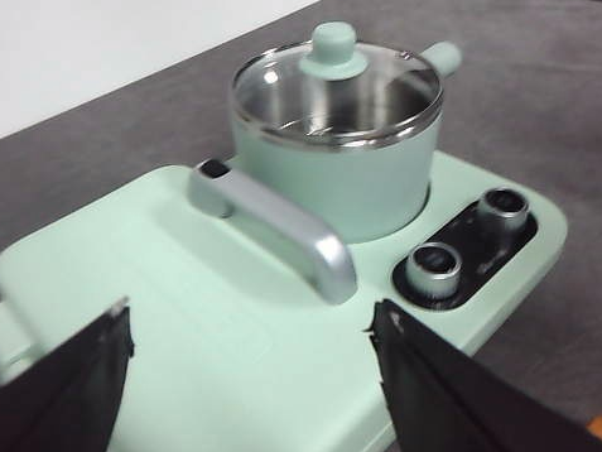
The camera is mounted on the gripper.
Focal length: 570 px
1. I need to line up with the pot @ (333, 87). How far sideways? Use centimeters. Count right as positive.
5.9
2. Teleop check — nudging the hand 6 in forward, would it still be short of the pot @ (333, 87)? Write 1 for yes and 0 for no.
1
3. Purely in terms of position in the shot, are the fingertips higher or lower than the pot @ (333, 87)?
lower
